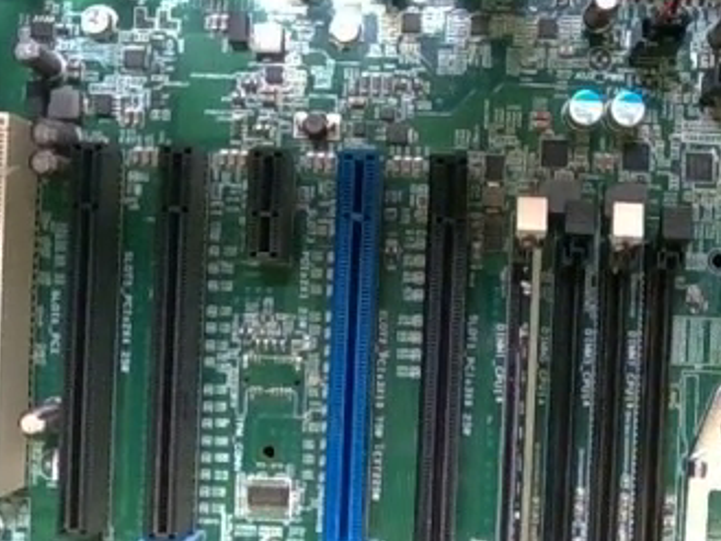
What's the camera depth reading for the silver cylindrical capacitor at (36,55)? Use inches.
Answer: 7.5 inches
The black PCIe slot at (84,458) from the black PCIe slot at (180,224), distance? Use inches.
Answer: 2.2 inches
